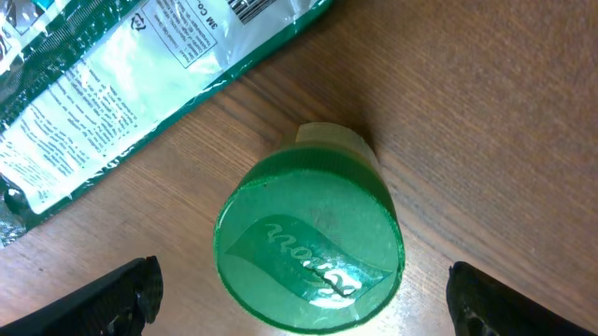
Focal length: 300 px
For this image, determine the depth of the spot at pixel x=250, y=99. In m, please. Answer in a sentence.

Seen from the camera, the spot at pixel x=250, y=99 lies at a depth of 0.172 metres.

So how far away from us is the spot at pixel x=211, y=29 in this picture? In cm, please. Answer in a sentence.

The z-distance from the camera to the spot at pixel x=211, y=29 is 14.9 centimetres.

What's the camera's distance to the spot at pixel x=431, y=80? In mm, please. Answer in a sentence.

From the lens, the spot at pixel x=431, y=80 is about 157 millimetres away.

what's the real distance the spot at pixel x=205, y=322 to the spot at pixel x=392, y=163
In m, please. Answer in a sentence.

The estimated distance from the spot at pixel x=392, y=163 to the spot at pixel x=205, y=322 is 0.183 metres.

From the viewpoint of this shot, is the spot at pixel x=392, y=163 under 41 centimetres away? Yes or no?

yes

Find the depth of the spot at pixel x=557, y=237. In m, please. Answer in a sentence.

The spot at pixel x=557, y=237 is at a depth of 0.173 metres.

